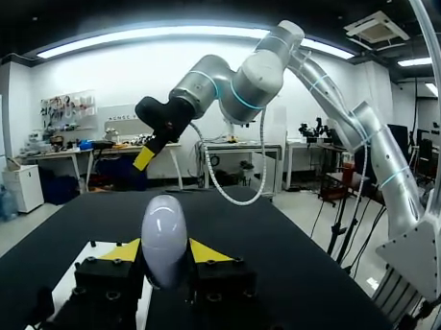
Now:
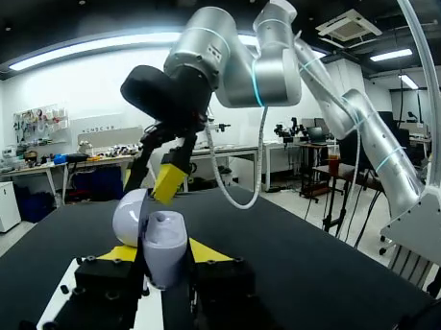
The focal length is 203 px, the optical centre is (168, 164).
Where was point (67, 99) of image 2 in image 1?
[96, 86]
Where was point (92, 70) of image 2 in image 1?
[120, 60]
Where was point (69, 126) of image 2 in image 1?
[96, 113]
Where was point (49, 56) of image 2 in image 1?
[77, 45]
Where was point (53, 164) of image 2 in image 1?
[78, 150]
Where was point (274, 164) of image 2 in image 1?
[296, 163]
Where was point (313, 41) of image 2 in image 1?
[341, 40]
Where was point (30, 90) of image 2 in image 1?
[58, 77]
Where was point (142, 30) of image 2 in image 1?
[170, 22]
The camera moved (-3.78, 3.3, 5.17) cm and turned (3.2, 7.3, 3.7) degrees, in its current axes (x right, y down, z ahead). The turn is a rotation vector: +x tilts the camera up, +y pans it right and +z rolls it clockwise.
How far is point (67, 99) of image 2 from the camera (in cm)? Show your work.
Same point in image 1: (96, 86)
Lens distortion: too large to triangulate
Depth by eye ≈ 290.8 cm
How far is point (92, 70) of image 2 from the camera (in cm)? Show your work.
Same point in image 1: (120, 60)
Lens distortion: too large to triangulate
Depth by eye ≈ 291.1 cm
